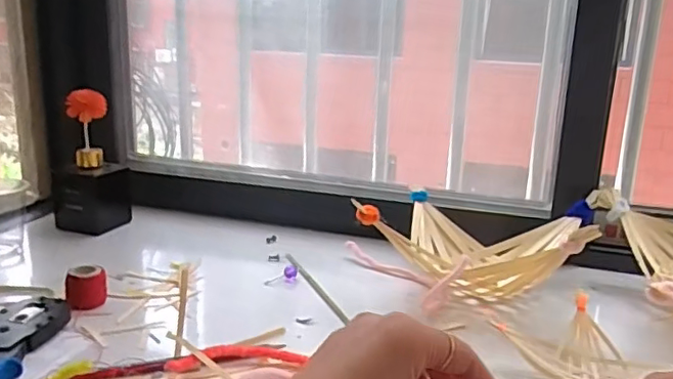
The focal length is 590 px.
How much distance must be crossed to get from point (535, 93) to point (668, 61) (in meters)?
0.677

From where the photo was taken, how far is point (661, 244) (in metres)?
0.632

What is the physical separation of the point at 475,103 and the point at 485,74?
0.042 meters

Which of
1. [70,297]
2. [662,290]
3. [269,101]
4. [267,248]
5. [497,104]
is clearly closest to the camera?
[662,290]

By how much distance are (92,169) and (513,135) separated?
55.4 centimetres

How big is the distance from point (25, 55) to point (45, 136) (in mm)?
120

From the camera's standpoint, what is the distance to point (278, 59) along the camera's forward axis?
35.11 inches

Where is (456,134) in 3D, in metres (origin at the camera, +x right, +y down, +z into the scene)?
(0.169, -0.077, 0.833)

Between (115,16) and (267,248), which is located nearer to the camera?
(267,248)

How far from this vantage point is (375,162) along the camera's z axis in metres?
0.876

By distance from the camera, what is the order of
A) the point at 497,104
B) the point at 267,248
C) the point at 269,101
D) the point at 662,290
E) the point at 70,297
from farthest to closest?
the point at 269,101 → the point at 497,104 → the point at 267,248 → the point at 70,297 → the point at 662,290

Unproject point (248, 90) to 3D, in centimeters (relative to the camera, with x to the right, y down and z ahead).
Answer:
(-13.7, -15.3, 92.3)

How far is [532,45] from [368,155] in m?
0.270

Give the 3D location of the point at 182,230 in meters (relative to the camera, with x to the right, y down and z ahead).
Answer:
(-0.197, 0.053, 0.758)

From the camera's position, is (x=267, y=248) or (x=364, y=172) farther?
(x=364, y=172)

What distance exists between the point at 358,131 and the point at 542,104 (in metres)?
0.259

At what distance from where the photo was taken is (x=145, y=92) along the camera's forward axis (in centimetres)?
94.3

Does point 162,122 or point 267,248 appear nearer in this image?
point 267,248

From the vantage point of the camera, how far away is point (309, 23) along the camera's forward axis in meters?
0.861

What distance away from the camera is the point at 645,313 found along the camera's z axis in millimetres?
569

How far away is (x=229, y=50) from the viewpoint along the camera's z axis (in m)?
0.933

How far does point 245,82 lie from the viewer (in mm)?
925

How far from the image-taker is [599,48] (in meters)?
0.625
